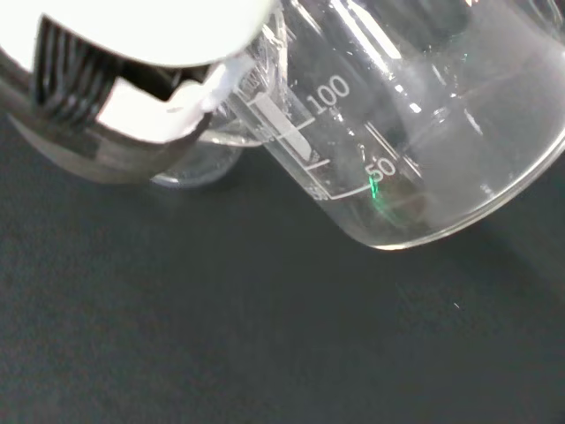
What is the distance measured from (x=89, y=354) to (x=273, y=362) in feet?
0.275

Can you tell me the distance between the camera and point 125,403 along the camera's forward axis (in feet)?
0.804

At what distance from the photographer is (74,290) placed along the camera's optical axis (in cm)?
24.8

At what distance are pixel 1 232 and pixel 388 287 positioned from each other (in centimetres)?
18.5

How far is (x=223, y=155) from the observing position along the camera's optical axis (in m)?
0.268

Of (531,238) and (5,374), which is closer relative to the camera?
(5,374)

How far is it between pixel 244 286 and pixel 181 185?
2.29 inches

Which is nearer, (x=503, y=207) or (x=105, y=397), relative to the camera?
(x=105, y=397)

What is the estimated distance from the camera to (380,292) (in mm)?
273

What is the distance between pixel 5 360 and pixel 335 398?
0.150 metres

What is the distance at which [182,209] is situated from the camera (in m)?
0.261

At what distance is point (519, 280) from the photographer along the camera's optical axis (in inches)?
11.31

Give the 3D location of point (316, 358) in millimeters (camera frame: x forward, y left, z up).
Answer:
(263, -15, -71)

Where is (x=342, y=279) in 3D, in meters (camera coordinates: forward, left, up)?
(0.271, -0.029, -0.034)

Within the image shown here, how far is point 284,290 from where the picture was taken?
0.868ft

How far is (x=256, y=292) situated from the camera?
0.262 meters

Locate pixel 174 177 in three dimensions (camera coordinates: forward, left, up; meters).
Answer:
(0.262, 0.054, 0.017)

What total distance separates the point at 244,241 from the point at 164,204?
0.139ft

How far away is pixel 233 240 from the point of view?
264mm

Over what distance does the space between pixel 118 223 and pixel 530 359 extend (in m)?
0.219

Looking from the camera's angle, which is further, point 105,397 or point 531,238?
point 531,238
